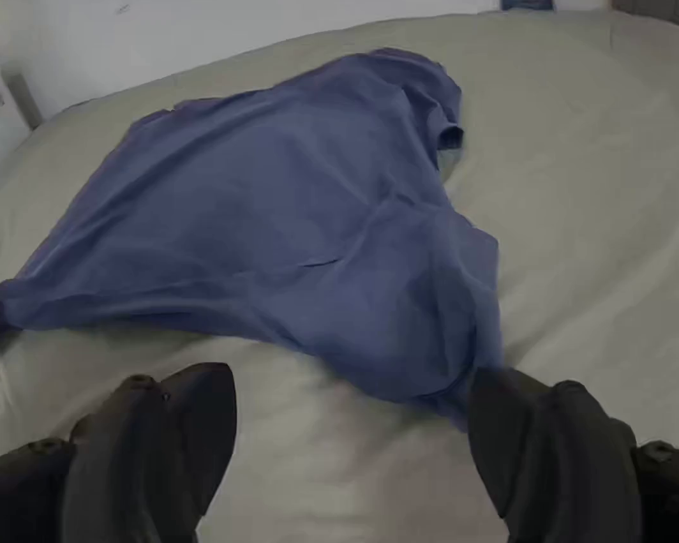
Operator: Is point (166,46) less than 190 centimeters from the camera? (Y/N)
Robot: Y
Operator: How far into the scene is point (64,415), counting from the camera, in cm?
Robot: 24.5
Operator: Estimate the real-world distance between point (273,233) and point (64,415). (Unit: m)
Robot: 0.255
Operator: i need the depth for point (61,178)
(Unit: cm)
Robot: 55.9
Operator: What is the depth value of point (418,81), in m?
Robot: 0.407
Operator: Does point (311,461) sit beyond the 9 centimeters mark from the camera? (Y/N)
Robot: Y
